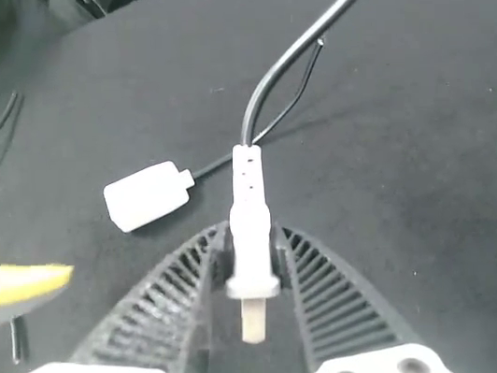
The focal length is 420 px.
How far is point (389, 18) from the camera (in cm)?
31.4
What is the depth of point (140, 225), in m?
0.280
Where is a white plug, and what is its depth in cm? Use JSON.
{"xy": [145, 196], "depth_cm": 27.3}
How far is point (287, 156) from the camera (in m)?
0.280
